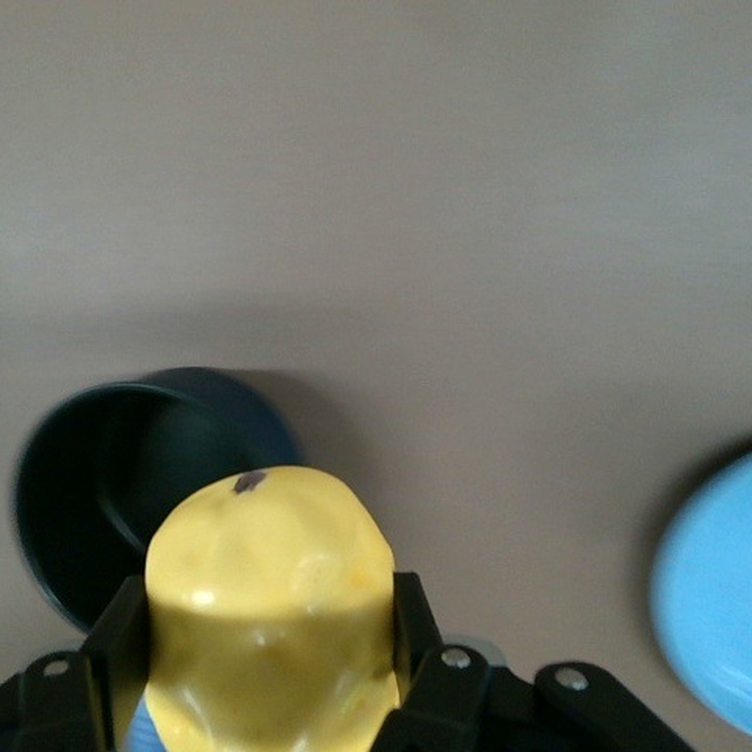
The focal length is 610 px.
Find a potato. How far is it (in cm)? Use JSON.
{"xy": [270, 603], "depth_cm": 13.1}
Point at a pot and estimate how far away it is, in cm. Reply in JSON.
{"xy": [105, 486], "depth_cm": 42.5}
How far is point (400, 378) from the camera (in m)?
0.380
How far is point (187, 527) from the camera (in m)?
0.147
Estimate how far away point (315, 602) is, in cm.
13.2
